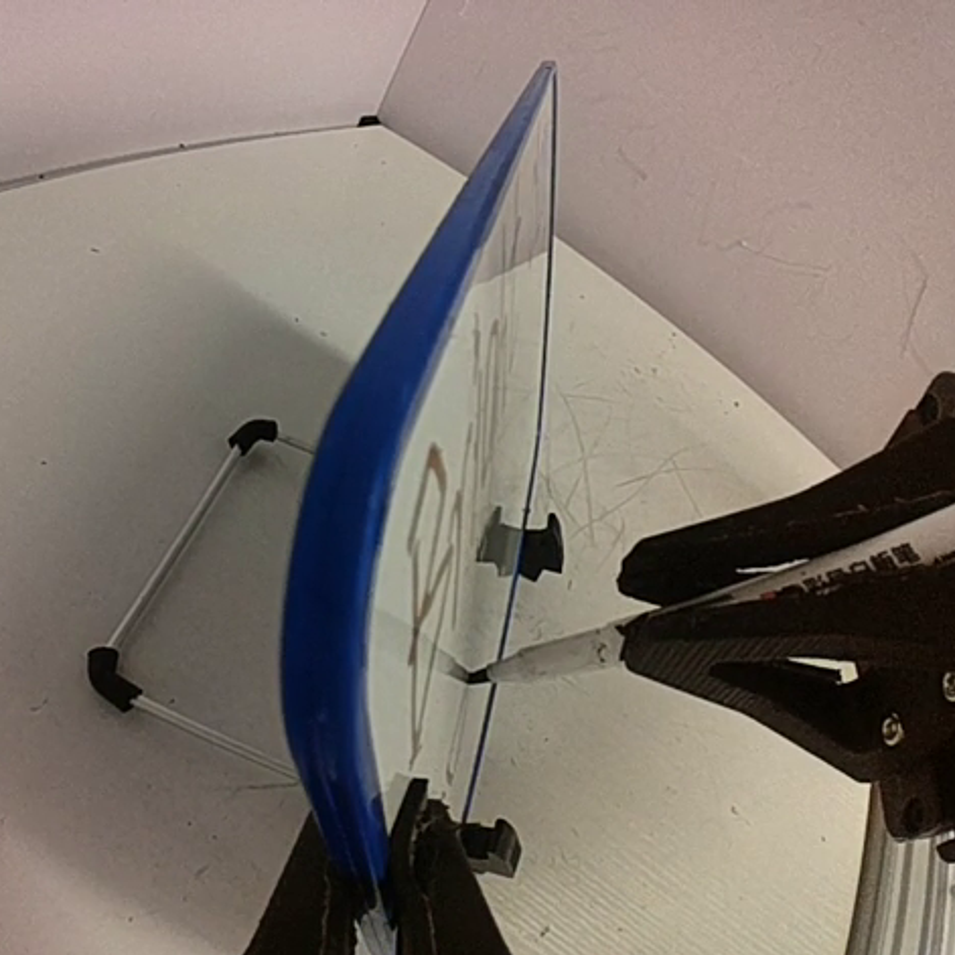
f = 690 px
To have my jaws aim straight at the marker @ (915,538), which way in my camera view: up or down? Tell me briefly. In this camera frame, the fingers aim at the marker @ (915,538) once they move up.
Looking at the image, is the marker @ (915,538) situated on the gripper's left or right? Tell me briefly. In the photo, the marker @ (915,538) is found to the right of the gripper.
how far ahead along the gripper direction is the marker @ (915,538)
Tell me briefly. The along-axis distance from the fingertips to the marker @ (915,538) works out to 0.8 inches.
